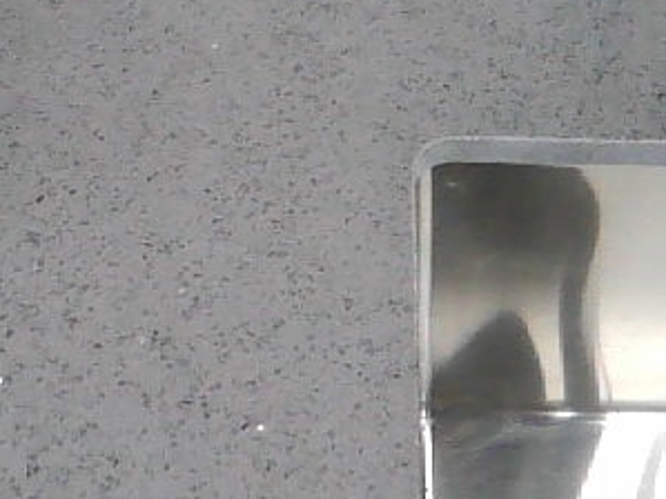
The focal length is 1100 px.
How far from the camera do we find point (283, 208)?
41.0 centimetres

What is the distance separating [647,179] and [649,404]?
0.622ft

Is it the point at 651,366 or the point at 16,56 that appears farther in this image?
the point at 651,366

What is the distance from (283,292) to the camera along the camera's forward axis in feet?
1.268

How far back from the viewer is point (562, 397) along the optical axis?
582 mm

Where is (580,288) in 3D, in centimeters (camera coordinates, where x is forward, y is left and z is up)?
(50.4, -11.4, -1.8)

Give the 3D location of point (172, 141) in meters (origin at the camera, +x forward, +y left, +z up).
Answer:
(0.432, 0.063, 0.042)

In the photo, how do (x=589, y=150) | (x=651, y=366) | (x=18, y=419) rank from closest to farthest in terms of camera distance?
(x=18, y=419) → (x=589, y=150) → (x=651, y=366)

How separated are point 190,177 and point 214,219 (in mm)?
24

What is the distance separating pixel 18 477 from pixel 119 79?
18.0 cm

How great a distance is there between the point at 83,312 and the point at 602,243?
0.737ft

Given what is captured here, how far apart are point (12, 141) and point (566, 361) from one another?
0.968 feet

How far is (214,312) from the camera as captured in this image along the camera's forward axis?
38.1cm

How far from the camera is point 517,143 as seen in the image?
1.427 feet

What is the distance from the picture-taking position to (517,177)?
1.461ft

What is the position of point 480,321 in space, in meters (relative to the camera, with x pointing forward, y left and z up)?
(0.524, -0.070, -0.035)

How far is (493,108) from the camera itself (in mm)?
444

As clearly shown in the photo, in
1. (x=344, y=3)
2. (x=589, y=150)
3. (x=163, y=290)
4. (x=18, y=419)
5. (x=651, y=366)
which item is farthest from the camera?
(x=651, y=366)

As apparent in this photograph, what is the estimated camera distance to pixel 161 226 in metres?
0.406

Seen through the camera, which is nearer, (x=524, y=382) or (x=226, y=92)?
(x=226, y=92)

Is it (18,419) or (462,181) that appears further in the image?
(462,181)

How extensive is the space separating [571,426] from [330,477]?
26.9cm

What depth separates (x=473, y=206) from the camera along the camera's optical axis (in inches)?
17.94
